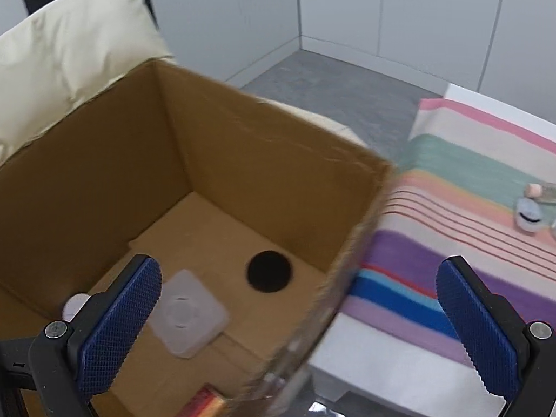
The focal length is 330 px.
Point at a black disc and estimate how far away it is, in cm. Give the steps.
Pixel: (270, 270)
Edges: (247, 271), (292, 271)
Size in the image = 292 - 247 = 45 px
True size: about 5.3 cm
Depth = focal length * true size / size in the image = 330 * 5.3 / 45 = 38.9 cm
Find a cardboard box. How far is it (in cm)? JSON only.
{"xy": [178, 168], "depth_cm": 42.0}
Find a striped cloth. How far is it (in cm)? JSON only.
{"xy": [466, 166], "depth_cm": 42.9}
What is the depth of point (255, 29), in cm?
131.6
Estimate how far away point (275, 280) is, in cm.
36.7
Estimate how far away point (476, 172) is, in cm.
42.0
